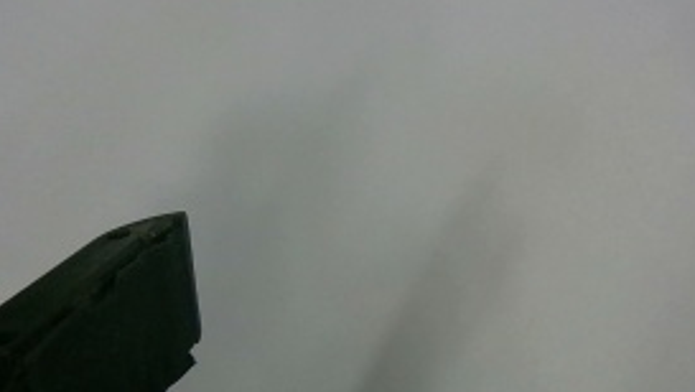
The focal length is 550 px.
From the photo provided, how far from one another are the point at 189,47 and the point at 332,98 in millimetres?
68

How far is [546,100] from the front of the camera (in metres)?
0.24

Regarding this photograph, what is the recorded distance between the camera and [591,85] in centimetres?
24.3

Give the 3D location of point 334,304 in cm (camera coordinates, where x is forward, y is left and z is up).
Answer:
(21.4, 0.4, -4.2)

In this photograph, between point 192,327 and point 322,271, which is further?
point 322,271

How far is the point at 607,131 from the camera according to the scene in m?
0.23

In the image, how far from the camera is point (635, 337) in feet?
0.67

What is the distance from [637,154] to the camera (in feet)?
0.76

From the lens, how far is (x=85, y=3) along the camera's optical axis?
0.27 m

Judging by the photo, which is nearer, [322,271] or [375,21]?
[322,271]

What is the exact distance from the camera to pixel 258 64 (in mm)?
252

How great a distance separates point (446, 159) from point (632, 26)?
0.383 ft

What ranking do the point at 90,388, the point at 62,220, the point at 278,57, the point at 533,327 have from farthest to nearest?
the point at 278,57, the point at 62,220, the point at 533,327, the point at 90,388

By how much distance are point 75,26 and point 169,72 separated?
0.05 m

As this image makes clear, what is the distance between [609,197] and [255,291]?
15.1 cm

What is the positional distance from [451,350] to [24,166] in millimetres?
185

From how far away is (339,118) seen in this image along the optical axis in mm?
241

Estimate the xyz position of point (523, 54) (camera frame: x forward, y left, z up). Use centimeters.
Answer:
(24.9, -8.1, 6.5)

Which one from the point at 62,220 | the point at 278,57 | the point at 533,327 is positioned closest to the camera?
the point at 533,327

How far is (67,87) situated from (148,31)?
0.136 ft

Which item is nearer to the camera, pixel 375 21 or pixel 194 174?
pixel 194 174

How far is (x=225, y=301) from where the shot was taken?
216 millimetres

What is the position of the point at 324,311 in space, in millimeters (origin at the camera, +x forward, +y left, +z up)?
(213, 8, -44)
